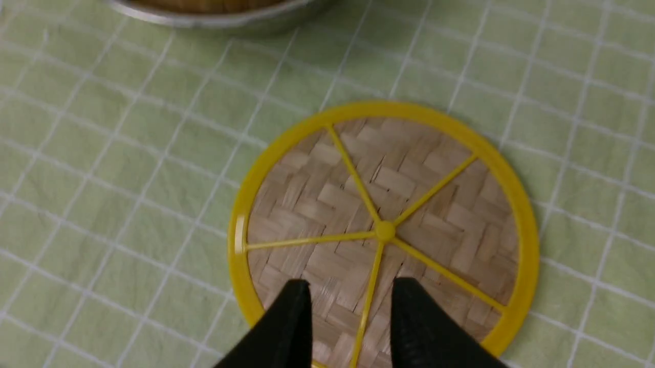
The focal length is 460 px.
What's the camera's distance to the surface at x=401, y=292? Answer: 105 mm
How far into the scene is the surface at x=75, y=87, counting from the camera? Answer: 366 mm
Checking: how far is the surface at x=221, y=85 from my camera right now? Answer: 363 mm
